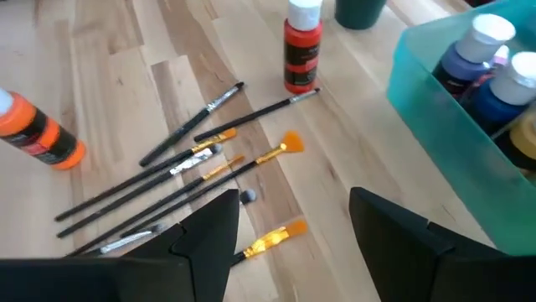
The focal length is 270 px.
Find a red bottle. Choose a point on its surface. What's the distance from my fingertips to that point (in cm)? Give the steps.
Where the fingertips would meet: pixel (299, 197), depth ≈ 10.9 cm
Red bottle: pixel (302, 50), depth ≈ 23.9 cm
Ahead = object depth − fingertip depth = 23.9 − 10.9 = 13.0 cm
Right of the fingertips ≈ 1.5 cm
Down from the fingertips ≈ -10.7 cm
Distance = √(ahead² + right² + down²) = √(13.0² + 1.5² + (-10.7)²) = 16.9 cm
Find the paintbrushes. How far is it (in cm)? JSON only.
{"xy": [201, 159], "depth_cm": 25.4}
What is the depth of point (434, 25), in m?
0.24
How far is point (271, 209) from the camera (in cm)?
23.3
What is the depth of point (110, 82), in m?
0.31
